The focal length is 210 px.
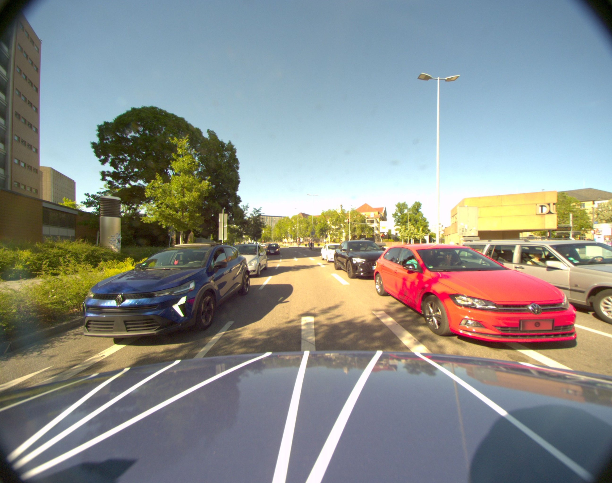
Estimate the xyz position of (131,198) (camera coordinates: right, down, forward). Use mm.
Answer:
(-23728, -6174, 29032)

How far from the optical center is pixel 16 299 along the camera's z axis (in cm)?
445

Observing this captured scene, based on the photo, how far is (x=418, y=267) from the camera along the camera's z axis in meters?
4.87

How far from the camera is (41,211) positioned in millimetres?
17543

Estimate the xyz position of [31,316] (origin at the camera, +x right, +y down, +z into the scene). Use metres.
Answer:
(-5.10, 1.35, 3.98)

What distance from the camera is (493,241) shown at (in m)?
31.6

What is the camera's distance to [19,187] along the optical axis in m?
33.6

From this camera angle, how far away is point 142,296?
3.21m

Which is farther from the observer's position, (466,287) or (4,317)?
(4,317)

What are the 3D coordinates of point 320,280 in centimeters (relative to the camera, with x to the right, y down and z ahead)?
(61, 161, 957)

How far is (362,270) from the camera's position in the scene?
27.6 feet

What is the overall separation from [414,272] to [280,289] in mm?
4722

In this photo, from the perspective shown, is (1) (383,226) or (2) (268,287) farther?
(1) (383,226)

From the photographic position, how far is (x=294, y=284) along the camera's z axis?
28.7 ft

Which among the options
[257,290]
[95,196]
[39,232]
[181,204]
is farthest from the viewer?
[39,232]

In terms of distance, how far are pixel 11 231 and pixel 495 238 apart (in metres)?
50.7

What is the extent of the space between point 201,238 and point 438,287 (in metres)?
47.0

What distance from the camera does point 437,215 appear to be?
1388 cm

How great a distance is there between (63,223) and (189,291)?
27.6m

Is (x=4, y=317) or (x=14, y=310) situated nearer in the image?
(x=4, y=317)

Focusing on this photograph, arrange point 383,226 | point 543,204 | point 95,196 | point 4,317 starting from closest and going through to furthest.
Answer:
1. point 4,317
2. point 95,196
3. point 543,204
4. point 383,226

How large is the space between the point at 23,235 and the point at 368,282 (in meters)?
24.4

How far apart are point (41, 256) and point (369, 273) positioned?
14288 mm
